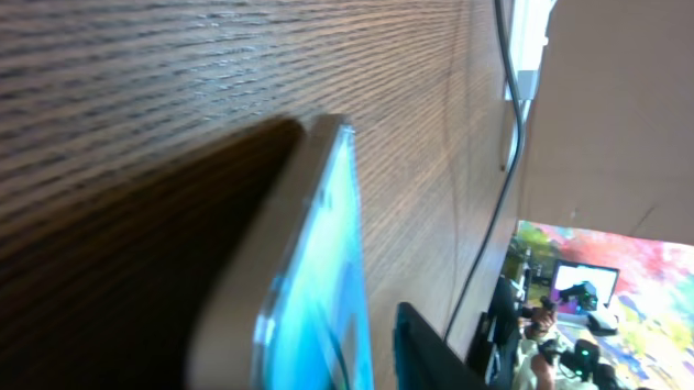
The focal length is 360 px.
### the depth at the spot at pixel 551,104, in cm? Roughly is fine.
71

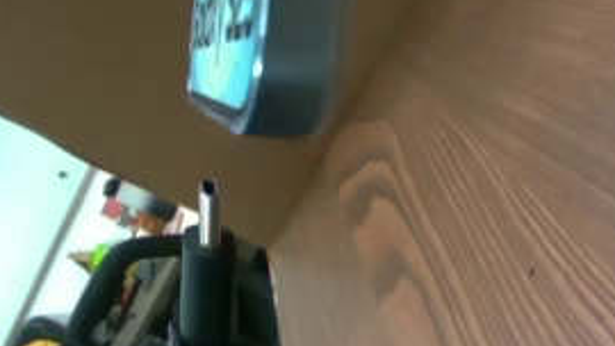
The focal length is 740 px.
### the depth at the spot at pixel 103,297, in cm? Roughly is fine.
202

